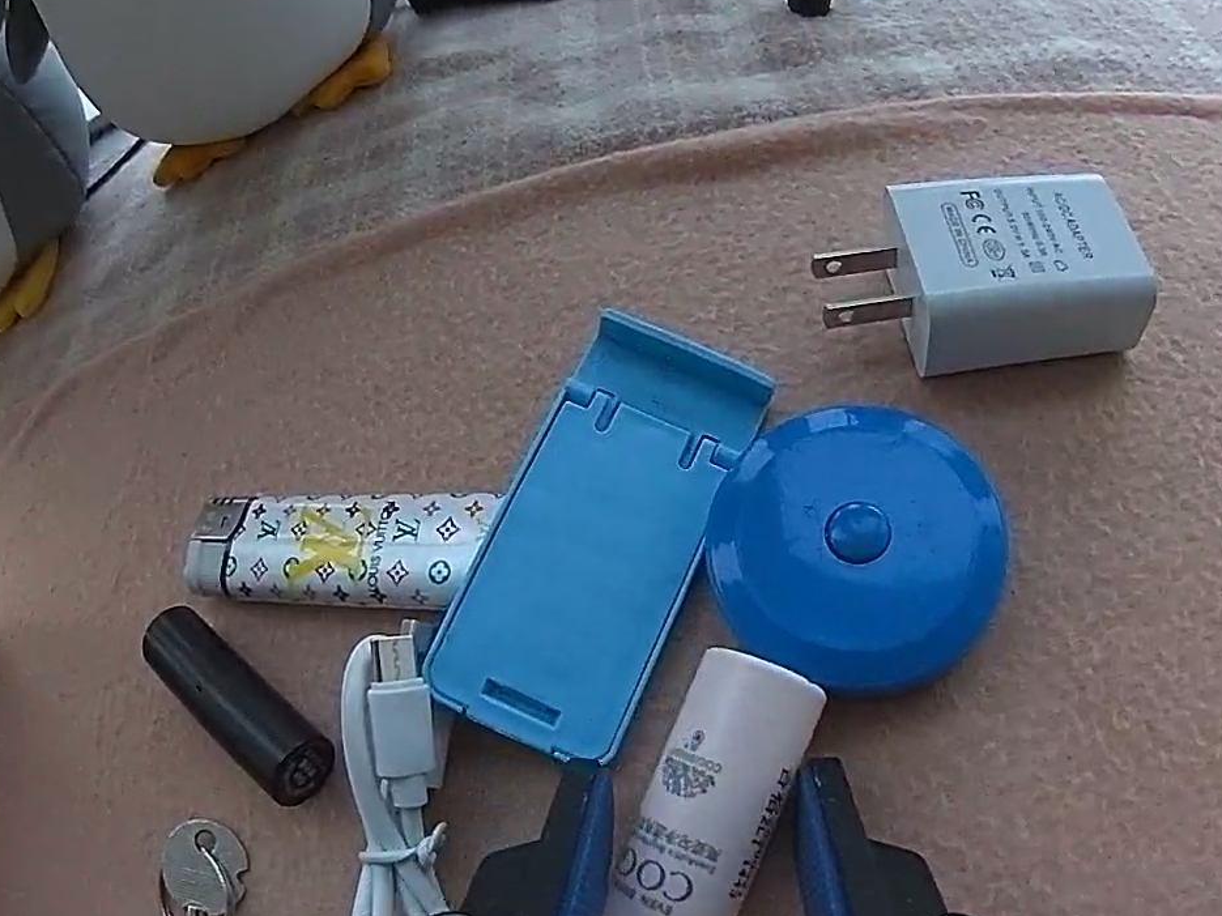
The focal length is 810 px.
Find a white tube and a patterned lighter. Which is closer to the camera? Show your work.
White tube: at (744, 725), depth: about 11.4 cm
Patterned lighter: at (293, 548), depth: about 14.9 cm
Comparison: 11.4 < 14.9
Closer: white tube
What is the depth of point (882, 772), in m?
0.127
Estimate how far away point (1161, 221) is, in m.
0.154
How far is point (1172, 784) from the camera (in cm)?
11.7
